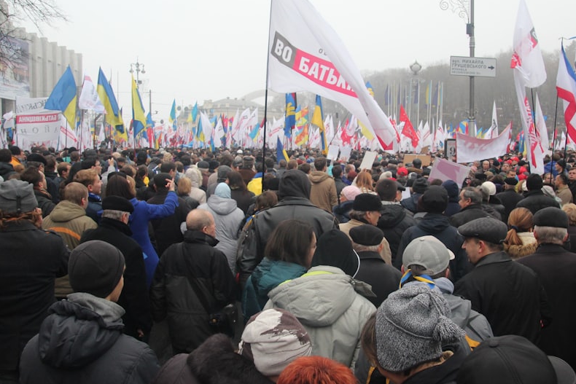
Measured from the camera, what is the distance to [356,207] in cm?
453

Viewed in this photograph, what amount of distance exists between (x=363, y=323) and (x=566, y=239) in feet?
7.54

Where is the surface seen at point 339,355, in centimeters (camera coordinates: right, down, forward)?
(27, 85, 261)

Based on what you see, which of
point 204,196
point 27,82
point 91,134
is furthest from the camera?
point 27,82

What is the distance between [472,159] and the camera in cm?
983

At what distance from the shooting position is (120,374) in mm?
2355

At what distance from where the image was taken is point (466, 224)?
11.8 feet

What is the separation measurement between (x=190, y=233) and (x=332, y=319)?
1.93 metres

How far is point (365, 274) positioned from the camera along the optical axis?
3466 mm

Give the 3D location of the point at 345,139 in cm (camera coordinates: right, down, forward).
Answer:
(217, -198, 1906)

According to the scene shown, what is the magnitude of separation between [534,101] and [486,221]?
9.64m

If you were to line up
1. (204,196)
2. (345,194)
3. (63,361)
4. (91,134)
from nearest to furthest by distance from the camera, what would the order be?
(63,361), (345,194), (204,196), (91,134)

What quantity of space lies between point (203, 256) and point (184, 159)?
7.39m

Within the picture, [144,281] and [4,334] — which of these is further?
[144,281]

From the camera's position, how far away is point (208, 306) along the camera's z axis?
412 centimetres

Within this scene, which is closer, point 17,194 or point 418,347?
point 418,347

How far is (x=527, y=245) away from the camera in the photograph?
4312mm

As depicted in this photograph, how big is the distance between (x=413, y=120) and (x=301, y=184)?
68.9 metres

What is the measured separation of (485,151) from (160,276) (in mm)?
7868

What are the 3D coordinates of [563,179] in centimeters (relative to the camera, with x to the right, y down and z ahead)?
(486, -22, 867)

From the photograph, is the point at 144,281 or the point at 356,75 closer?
the point at 144,281

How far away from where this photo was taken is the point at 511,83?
77313 millimetres

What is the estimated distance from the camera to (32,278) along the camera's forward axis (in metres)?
3.48
